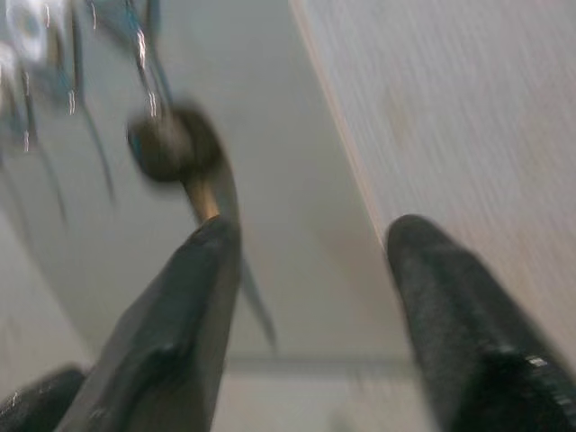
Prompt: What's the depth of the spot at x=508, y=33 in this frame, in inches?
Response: Depth: 3.2 inches.

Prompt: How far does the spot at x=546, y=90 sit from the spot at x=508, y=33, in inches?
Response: About 0.6 inches.

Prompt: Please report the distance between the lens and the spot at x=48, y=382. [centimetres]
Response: About 14.6 centimetres from the camera.

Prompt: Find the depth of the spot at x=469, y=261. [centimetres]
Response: That's 8.4 centimetres.

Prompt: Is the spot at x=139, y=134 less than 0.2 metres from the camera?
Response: yes

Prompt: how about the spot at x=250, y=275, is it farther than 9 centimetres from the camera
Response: yes

